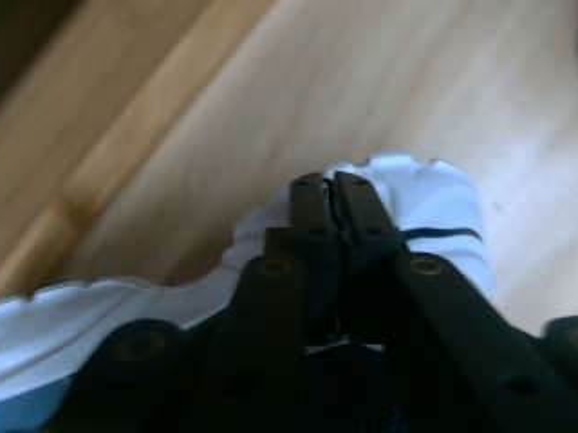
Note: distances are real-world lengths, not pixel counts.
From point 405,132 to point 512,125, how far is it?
50mm

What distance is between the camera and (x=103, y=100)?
0.639ft

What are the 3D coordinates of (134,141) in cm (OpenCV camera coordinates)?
(-7.5, -3.6, 19.3)

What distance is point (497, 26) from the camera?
18.2cm

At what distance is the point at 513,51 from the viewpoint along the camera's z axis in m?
0.181

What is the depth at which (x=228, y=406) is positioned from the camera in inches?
1.91

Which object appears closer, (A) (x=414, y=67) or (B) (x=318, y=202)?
(B) (x=318, y=202)

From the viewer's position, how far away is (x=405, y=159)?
0.577 feet

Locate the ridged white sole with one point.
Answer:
[425, 192]

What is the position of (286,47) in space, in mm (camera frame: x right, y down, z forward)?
(-1, -82, 191)

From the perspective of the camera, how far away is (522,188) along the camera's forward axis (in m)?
0.179

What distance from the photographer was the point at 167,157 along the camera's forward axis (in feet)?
0.639

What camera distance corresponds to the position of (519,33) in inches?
7.12

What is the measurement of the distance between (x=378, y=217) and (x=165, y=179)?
131mm

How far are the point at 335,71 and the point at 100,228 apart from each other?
5.45 inches

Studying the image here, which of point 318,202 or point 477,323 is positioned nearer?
point 477,323

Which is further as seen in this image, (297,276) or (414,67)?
(414,67)

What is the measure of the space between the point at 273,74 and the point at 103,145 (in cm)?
9.0
